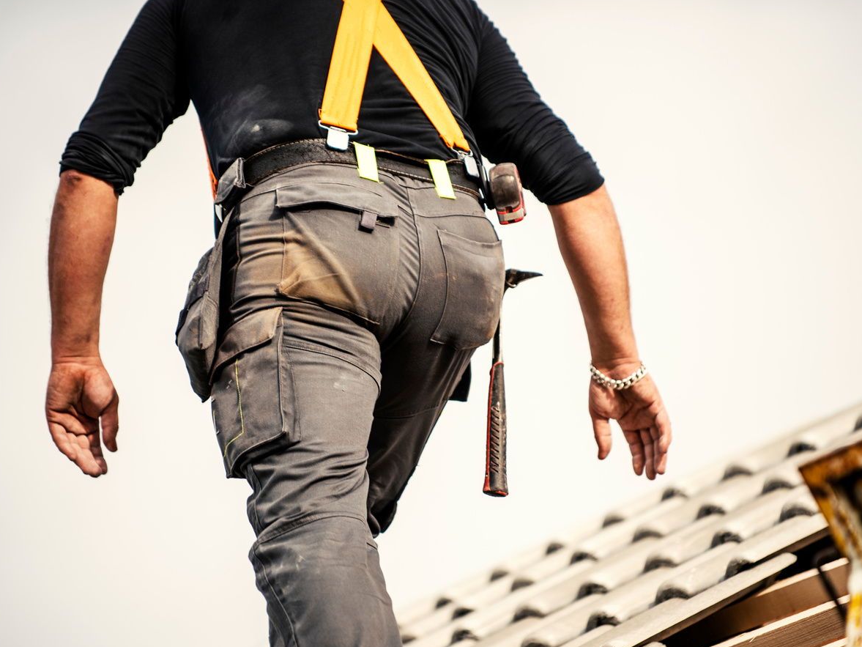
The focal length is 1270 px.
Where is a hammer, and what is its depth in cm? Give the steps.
Location: (499, 407)
Opposite edges: (491, 494), (513, 268)
Size in pixels = √((513 - 491)² + (494 - 268)²) = 227 px
Actual size ≈ 35.8 cm
Distance = focal length · actual size / size in pixels = 1270 · 35.8 / 227 = 200.3 cm
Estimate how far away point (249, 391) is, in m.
1.635
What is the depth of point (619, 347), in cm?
209.7
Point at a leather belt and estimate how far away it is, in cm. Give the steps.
Location: (348, 157)
Opposite edges: (246, 157), (479, 183)
Size in pixels = √((479 - 246)² + (183 - 157)²) = 234 px
Actual size ≈ 32.8 cm
Distance = focal length · actual size / size in pixels = 1270 · 32.8 / 234 = 178.0 cm
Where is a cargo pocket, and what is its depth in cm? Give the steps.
Location: (252, 390)
Opposite edges: (243, 476), (258, 313)
Size in pixels = √((258 - 243)² + (476 - 313)²) = 164 px
Actual size ≈ 21.3 cm
Distance = focal length · actual size / size in pixels = 1270 · 21.3 / 164 = 164.9 cm
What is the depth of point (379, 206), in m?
1.730
